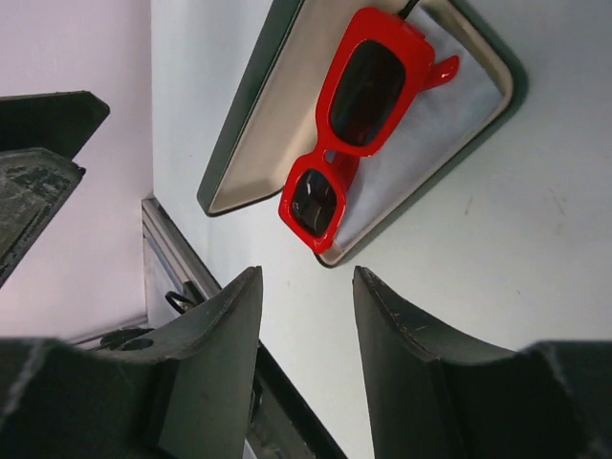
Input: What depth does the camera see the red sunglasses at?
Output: 168 mm
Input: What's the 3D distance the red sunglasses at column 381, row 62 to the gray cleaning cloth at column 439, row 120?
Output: 42 mm
